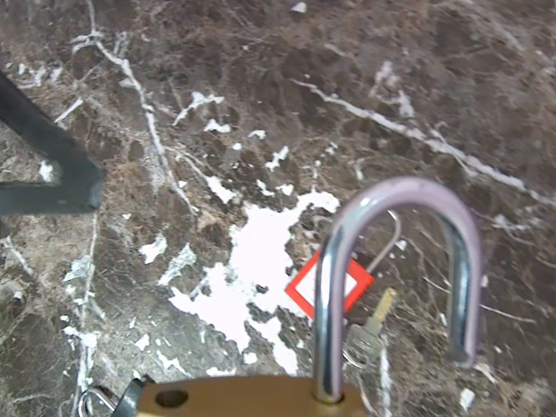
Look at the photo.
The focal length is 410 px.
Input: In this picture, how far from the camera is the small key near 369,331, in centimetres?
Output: The camera is separated from the small key near 369,331 by 27.6cm.
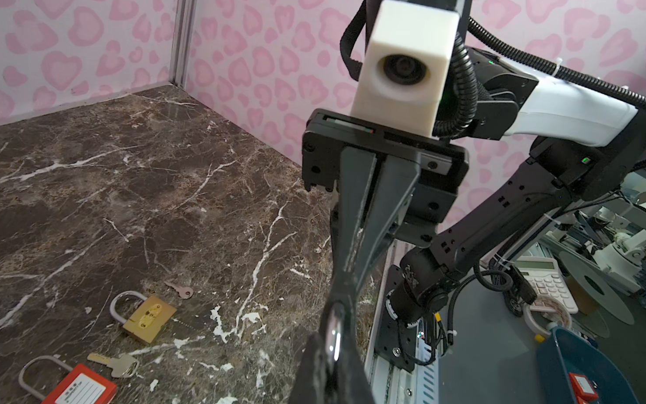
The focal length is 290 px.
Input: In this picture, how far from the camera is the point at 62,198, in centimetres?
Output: The camera is separated from the point at 62,198 by 45.6cm.
